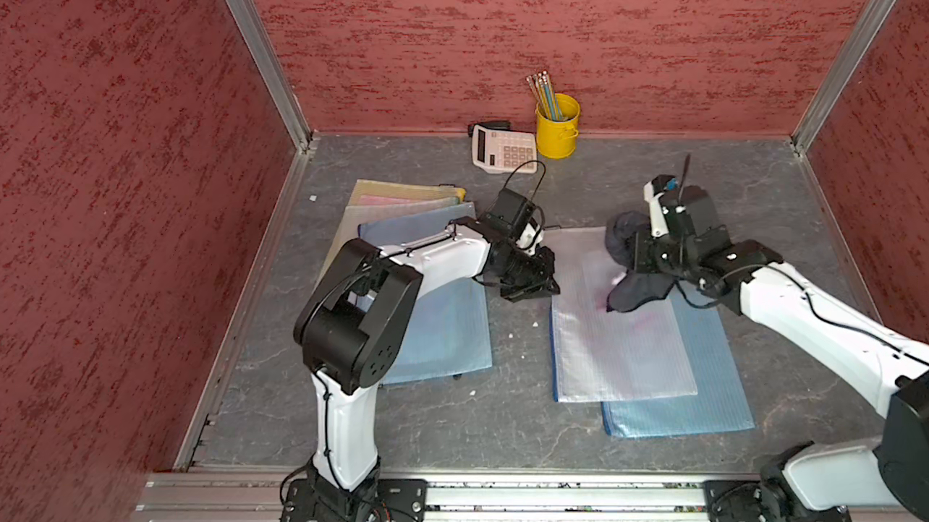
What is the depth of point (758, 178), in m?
1.157
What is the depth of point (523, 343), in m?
0.918
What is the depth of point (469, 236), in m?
0.698
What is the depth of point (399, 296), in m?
0.517
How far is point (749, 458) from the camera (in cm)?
80.3
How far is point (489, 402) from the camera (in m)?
0.853
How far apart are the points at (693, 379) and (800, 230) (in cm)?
41.5
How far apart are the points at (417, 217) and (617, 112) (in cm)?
50.8
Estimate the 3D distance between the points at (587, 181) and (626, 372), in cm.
42.9
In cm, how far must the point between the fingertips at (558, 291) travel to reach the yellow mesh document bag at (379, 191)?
45.9
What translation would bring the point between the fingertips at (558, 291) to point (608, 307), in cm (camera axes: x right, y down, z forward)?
8.4, 1.9, -3.9
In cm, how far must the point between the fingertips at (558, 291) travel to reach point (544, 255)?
10.8
